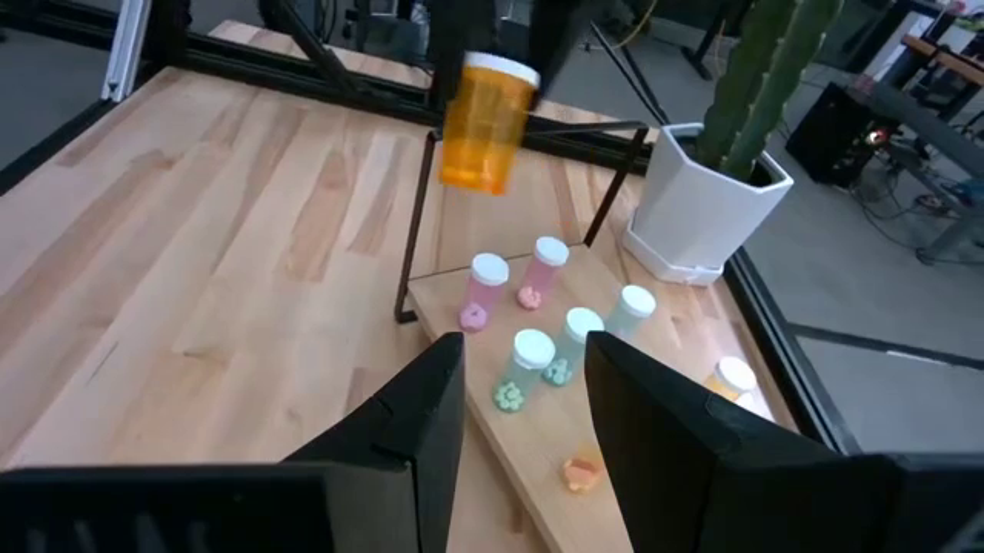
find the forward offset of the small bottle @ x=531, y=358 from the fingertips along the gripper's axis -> 6.5 inches from the fingertips.
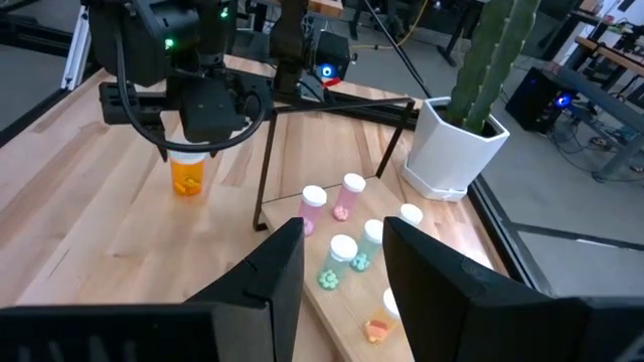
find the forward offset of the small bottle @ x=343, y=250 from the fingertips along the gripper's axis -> 6.4 inches from the fingertips.
